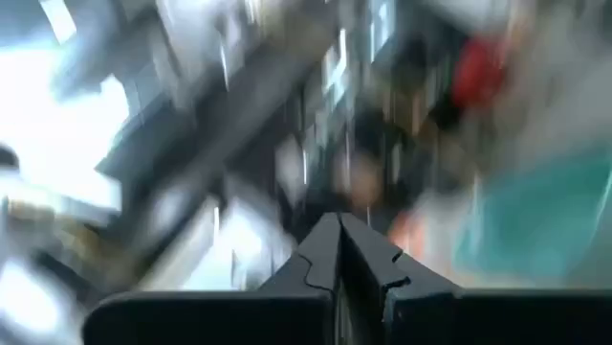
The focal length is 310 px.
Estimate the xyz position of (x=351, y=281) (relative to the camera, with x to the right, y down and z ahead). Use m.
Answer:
(0.011, 0.029, 0.083)

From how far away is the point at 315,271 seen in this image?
0.064 metres

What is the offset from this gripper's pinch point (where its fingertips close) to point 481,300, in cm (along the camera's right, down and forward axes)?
(0.9, -0.4, -7.5)

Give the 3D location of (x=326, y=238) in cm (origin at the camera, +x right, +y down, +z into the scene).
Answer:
(0.4, 1.7, 8.2)

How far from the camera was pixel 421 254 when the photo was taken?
0.577 meters

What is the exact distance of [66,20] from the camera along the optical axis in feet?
3.839

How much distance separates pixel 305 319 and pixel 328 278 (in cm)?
2.9

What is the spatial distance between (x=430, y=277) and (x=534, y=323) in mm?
29

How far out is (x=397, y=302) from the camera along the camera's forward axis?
0.053 meters

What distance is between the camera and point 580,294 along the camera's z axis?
0.114 feet

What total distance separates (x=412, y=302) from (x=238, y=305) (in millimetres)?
30

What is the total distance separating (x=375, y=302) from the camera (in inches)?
2.56

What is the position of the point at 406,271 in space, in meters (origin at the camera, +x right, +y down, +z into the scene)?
(0.020, 0.021, 0.064)

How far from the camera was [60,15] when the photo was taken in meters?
1.167

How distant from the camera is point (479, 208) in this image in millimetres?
466

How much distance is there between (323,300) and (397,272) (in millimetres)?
33

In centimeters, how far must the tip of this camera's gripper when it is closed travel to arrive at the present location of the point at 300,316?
7.6

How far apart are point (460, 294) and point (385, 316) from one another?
0.088 ft

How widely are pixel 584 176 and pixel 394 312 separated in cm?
44.1

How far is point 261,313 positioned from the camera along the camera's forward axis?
0.112 ft
